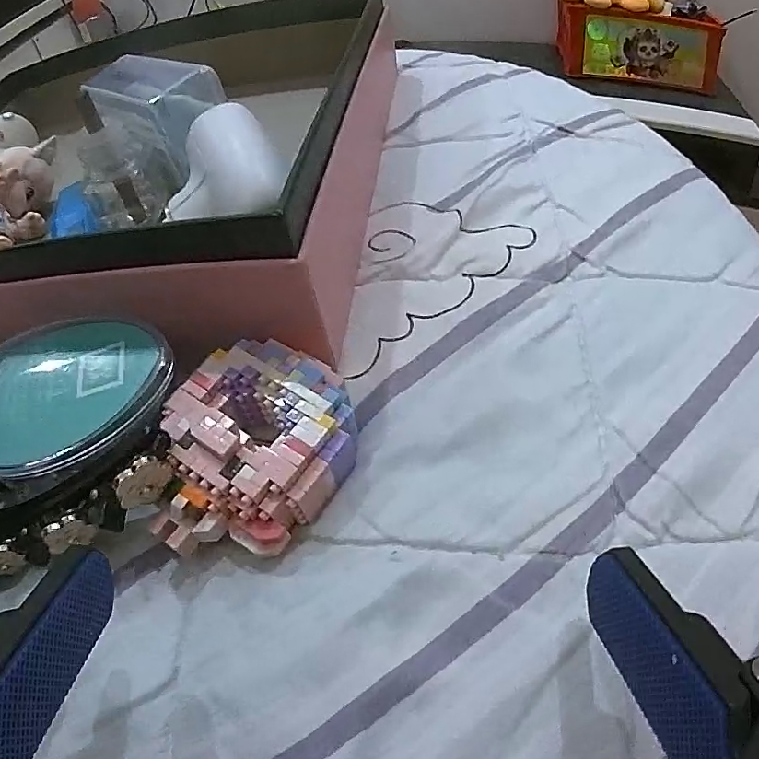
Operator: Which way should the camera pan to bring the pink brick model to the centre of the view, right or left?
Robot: left
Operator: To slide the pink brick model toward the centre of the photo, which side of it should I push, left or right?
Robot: left
